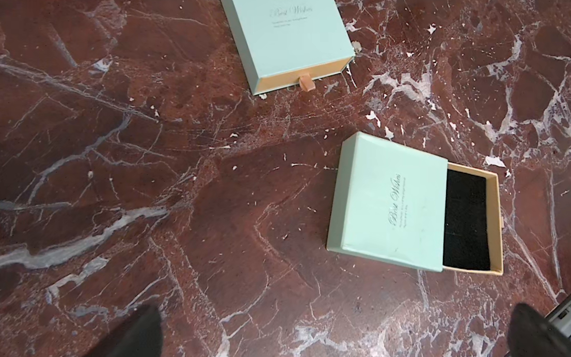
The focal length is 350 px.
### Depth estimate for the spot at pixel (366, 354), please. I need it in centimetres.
29.4

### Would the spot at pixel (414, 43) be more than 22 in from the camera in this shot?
No

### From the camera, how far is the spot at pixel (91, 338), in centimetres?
25.6

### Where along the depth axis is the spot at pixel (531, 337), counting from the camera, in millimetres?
82

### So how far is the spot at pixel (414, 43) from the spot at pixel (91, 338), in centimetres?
36.9

